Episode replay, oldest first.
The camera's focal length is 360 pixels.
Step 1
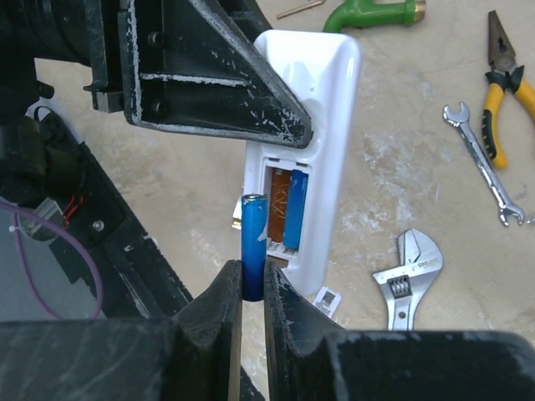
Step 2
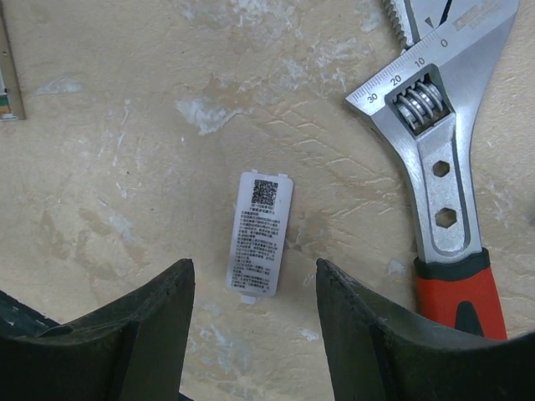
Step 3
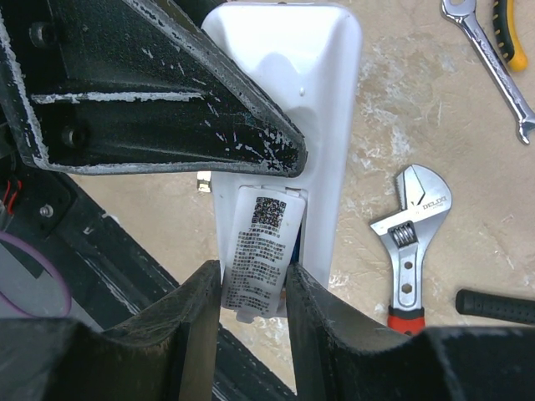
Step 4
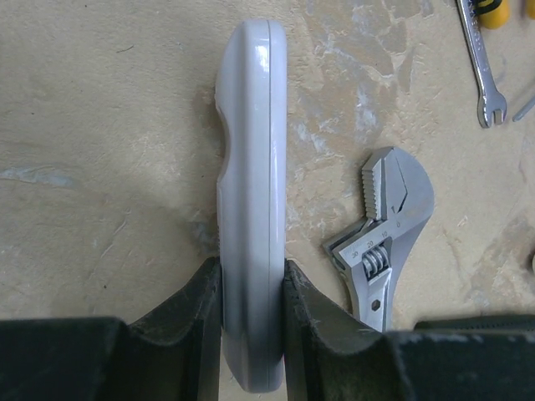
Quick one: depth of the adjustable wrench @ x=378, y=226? 0.182 m
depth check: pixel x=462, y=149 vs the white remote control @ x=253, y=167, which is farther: pixel x=462, y=149
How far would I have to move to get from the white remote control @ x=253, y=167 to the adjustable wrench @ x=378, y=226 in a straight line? 0.094 m
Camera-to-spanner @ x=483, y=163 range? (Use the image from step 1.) 0.362 m
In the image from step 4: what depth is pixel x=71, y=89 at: 0.131 m
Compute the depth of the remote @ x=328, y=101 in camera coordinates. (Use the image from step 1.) 0.154 m
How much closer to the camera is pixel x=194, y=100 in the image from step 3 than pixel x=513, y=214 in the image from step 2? 0.051 m
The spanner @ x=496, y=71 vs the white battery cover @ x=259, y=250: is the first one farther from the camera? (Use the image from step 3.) yes
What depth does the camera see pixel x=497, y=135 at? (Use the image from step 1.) 0.355 m
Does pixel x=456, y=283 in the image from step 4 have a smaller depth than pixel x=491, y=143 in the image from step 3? yes
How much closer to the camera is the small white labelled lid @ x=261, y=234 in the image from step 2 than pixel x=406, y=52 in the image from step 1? 0.229 m
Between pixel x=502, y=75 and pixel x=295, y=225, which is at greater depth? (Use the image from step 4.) pixel x=502, y=75
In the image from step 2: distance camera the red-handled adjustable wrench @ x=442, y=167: 0.148 m
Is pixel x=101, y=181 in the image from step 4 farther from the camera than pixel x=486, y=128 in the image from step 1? no
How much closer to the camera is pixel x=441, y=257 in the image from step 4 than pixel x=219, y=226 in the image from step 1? 0.193 m
